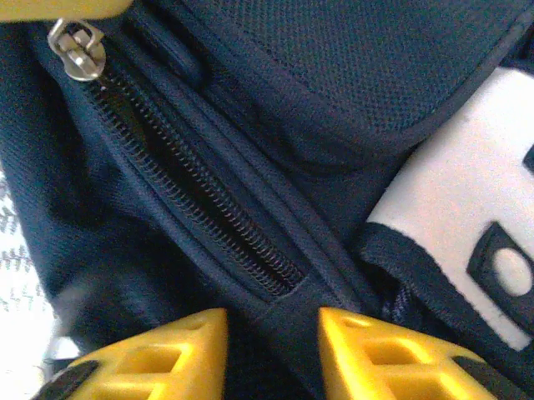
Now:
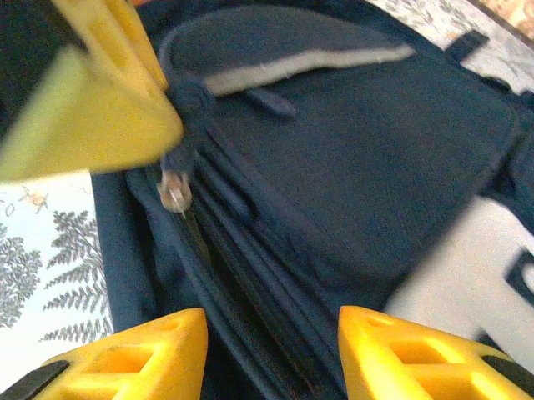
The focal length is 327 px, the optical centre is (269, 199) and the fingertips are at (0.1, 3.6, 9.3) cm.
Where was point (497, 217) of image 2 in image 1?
[520, 91]
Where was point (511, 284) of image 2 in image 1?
[531, 171]
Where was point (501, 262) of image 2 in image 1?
[522, 144]
